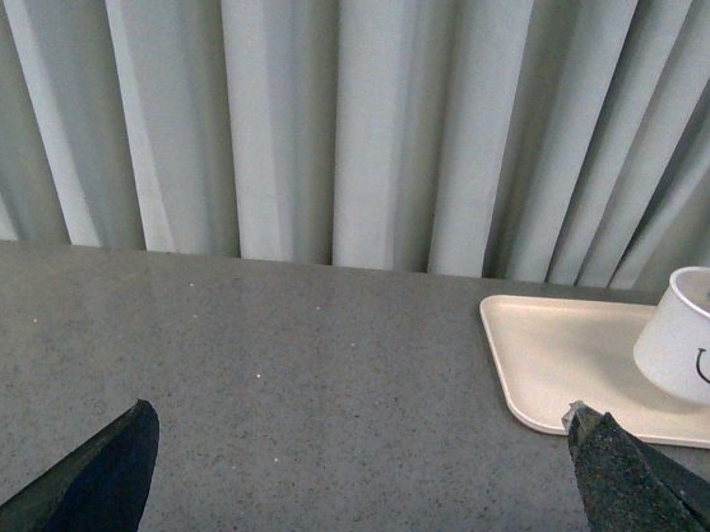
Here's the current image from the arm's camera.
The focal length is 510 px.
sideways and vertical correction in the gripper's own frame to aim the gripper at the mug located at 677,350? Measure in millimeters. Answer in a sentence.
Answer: The sideways and vertical offset from the gripper's axis to the mug located at 677,350 is 281 millimeters right and 156 millimeters down.
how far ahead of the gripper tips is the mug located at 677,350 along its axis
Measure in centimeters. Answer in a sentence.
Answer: Projected onto the approach axis, the distance from the fingertips to the mug located at 677,350 comes to 25.4 centimeters.
